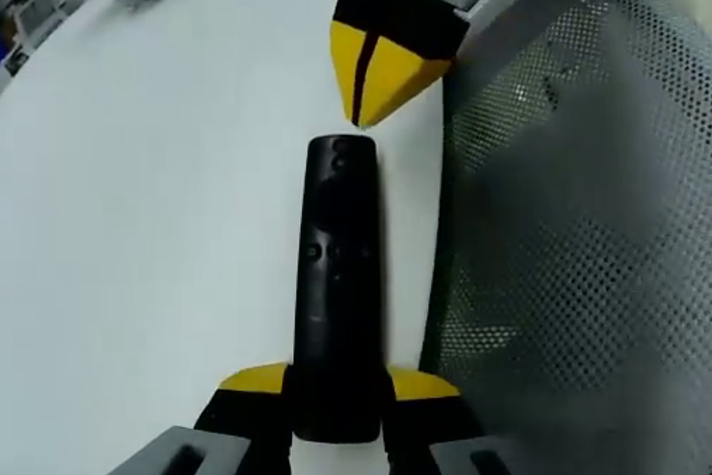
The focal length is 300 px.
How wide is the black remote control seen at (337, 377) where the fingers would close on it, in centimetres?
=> 3.4 centimetres
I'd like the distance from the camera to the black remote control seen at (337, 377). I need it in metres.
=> 0.101 metres
